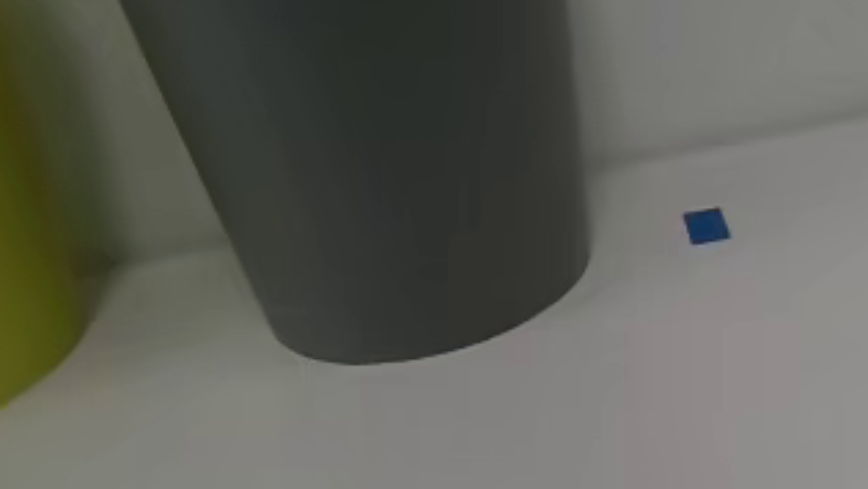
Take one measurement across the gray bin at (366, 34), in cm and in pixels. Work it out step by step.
Physical span ~ 16.2 cm
Edges: (171, 104), (567, 24)
Span in pixels = sqrt((567 - 171)**2 + (104 - 24)**2) = 404 px
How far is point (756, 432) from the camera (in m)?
0.364
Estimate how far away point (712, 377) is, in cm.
39.9
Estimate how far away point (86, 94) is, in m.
0.579
